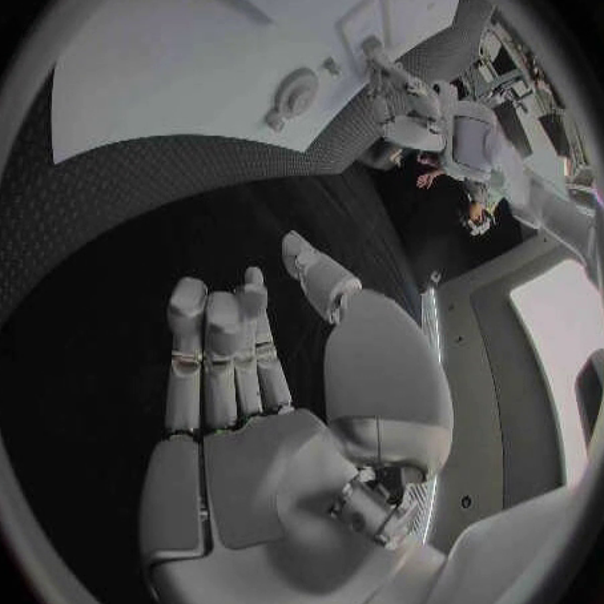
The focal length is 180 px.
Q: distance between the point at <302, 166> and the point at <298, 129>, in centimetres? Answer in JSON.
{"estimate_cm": 16.5}
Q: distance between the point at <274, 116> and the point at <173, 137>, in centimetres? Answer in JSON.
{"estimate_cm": 11.9}
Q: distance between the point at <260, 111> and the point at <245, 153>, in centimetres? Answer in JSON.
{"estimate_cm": 6.8}
